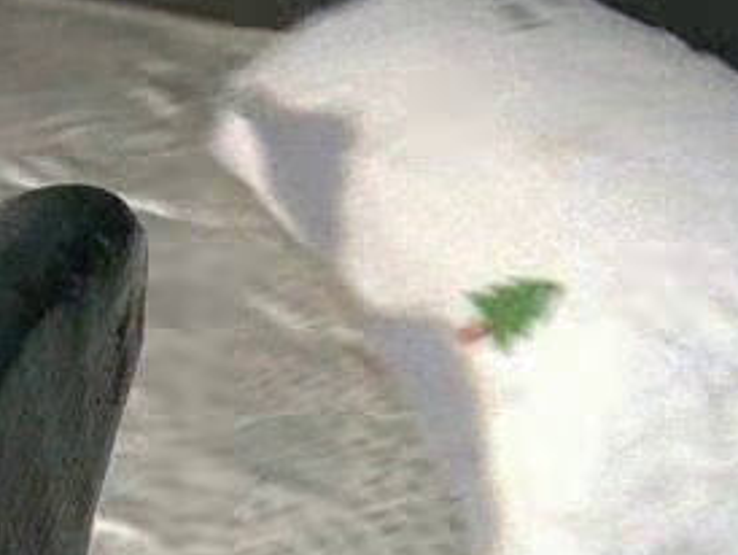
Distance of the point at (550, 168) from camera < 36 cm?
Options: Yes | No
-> No
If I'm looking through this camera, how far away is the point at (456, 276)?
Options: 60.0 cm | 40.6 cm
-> 60.0 cm
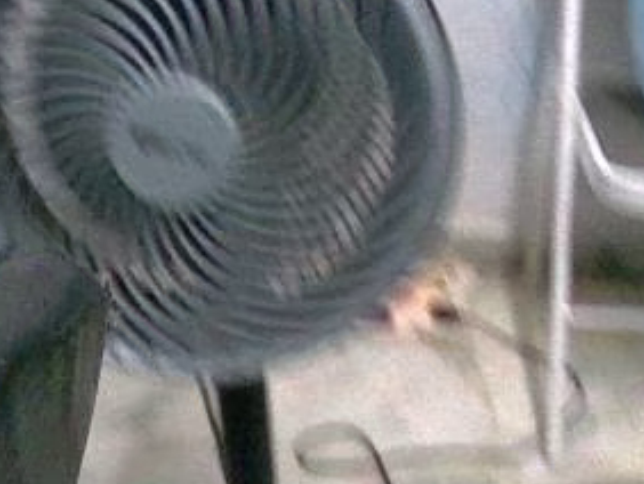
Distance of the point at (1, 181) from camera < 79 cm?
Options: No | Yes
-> Yes
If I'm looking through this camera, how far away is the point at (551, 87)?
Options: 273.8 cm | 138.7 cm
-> 138.7 cm
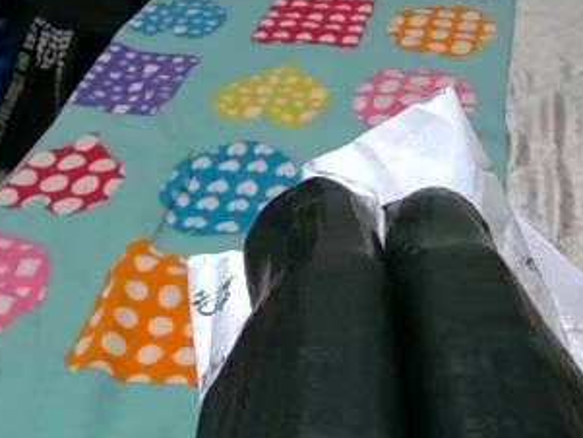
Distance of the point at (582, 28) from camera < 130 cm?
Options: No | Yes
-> Yes
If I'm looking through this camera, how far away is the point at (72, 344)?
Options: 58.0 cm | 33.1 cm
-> 58.0 cm
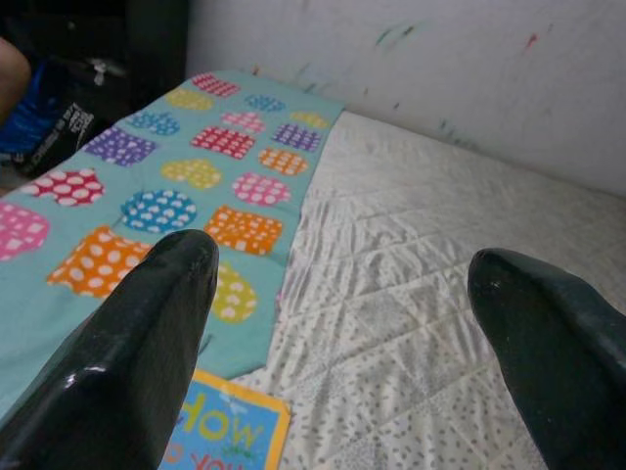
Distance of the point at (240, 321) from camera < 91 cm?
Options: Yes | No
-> Yes
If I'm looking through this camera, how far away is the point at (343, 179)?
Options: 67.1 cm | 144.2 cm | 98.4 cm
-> 98.4 cm
